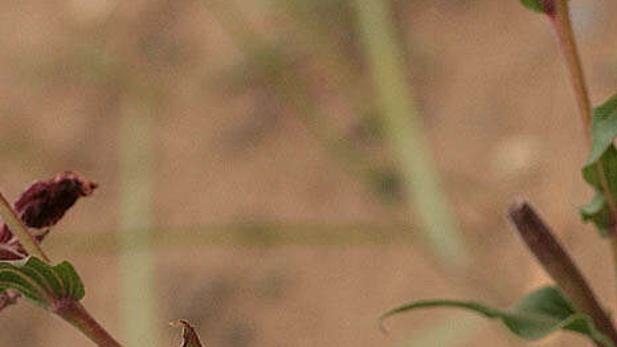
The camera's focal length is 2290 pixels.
Say the depth of the green leaf near x=523, y=314.
A: 17.2 cm B: 30.8 cm

B

At what distance from the camera does pixel x=48, y=278 appear?
A: 55.1 cm B: 26.9 cm C: 112.9 cm

B

need distance pixel x=48, y=278 to the green leaf near x=523, y=314
A: 11.6 cm B: 7.1 cm

B

